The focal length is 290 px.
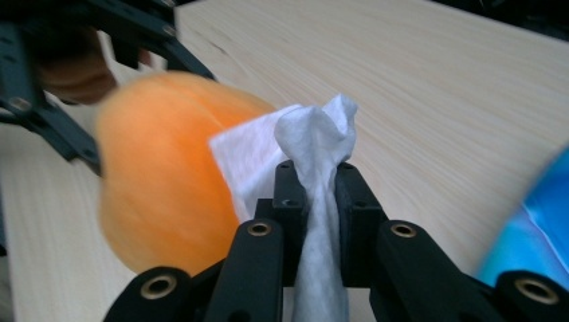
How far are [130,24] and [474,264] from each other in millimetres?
254

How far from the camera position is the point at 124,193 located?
0.402ft

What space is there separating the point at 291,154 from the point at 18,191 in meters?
0.280

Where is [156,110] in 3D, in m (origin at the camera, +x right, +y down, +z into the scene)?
(-0.048, -0.019, 0.110)

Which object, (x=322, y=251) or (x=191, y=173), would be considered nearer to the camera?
(x=322, y=251)

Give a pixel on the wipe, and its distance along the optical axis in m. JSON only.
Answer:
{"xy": [316, 134], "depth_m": 0.094}

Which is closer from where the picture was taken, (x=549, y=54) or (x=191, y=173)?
(x=191, y=173)

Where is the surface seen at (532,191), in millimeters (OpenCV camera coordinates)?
(141, 17, 164)

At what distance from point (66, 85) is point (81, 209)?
0.330 ft

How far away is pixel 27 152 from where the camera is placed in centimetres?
27.9

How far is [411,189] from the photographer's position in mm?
227

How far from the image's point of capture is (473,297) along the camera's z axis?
0.160 ft

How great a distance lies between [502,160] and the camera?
0.241 meters

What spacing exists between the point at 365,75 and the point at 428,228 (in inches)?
7.70

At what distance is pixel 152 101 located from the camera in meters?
0.112

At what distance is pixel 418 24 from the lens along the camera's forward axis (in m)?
0.414

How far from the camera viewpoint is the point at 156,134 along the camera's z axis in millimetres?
113

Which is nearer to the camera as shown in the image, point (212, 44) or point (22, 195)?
point (22, 195)
